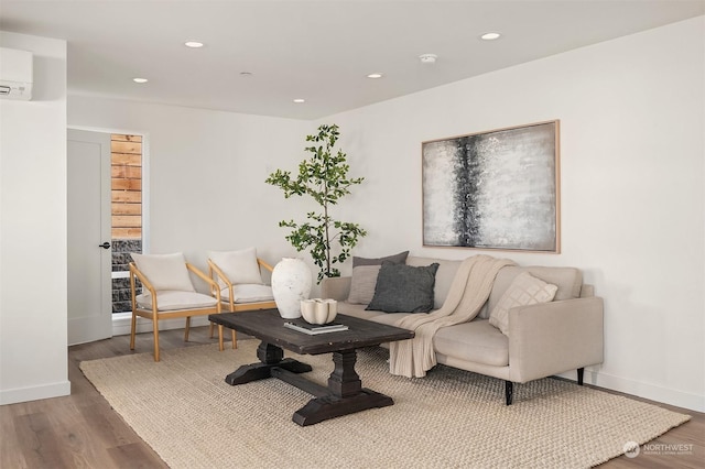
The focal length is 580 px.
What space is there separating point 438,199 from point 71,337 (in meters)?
3.69

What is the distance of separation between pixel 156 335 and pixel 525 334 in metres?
3.01

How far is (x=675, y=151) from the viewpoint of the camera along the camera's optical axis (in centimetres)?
366

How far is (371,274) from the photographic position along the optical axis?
205 inches

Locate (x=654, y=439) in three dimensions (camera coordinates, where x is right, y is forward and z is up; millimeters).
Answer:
(1598, 3084, -1086)

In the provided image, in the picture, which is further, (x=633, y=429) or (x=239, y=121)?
(x=239, y=121)

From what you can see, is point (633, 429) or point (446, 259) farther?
point (446, 259)

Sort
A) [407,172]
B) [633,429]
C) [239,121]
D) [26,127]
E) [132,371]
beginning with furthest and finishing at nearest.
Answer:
[239,121]
[407,172]
[132,371]
[26,127]
[633,429]

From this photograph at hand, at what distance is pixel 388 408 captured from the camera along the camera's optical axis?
356 centimetres

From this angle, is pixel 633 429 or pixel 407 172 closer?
pixel 633 429

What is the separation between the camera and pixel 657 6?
335 cm

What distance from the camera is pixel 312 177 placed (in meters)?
6.71

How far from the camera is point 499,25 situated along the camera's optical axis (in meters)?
3.66

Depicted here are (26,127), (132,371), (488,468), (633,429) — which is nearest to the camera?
(488,468)

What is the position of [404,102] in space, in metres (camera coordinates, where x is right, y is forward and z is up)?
(0.51, 5.72, 1.29)

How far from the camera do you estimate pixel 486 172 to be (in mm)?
4836

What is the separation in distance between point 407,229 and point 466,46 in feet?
6.85

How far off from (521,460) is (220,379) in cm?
232

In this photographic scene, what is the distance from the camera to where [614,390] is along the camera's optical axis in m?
3.98

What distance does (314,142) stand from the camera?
7.06 m

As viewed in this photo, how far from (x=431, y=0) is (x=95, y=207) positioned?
3985mm

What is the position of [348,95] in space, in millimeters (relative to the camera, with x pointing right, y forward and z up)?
(-38, 5680, 1356)

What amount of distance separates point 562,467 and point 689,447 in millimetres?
788
